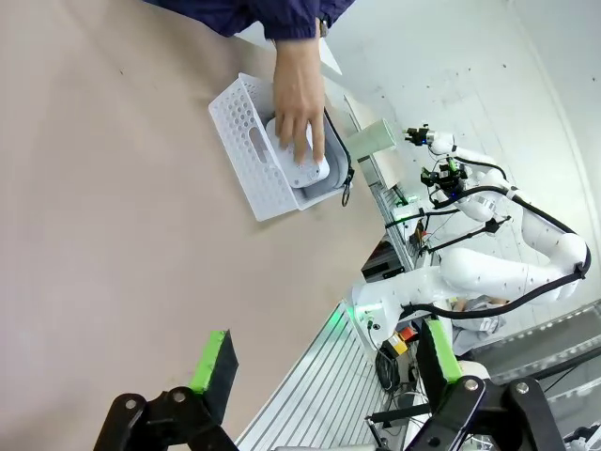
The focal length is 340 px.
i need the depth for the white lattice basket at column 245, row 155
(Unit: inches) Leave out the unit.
18
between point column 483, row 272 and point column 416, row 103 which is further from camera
point column 416, row 103
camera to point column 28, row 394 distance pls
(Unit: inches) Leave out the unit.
6
